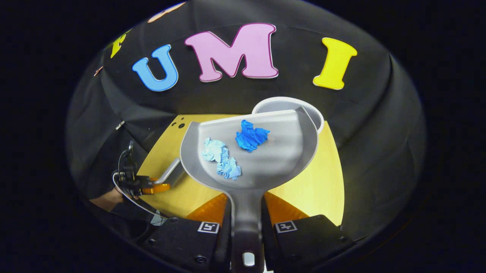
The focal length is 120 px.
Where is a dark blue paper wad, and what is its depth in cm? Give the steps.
Location: (251, 136)
Opposite edges: (238, 131), (263, 143)
Apparent size = √((263 − 238)² + (143 − 131)²) = 28 px
Real size ≈ 4.5 cm
Distance from the camera = focal length × real size / apparent size = 120 × 4.5 / 28 = 19.3 cm
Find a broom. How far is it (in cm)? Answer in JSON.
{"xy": [171, 172], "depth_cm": 33.8}
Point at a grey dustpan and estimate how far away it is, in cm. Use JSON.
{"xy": [280, 151], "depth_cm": 17.1}
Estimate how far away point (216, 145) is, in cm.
19.4
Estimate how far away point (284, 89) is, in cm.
47.6
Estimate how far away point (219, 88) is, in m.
0.533
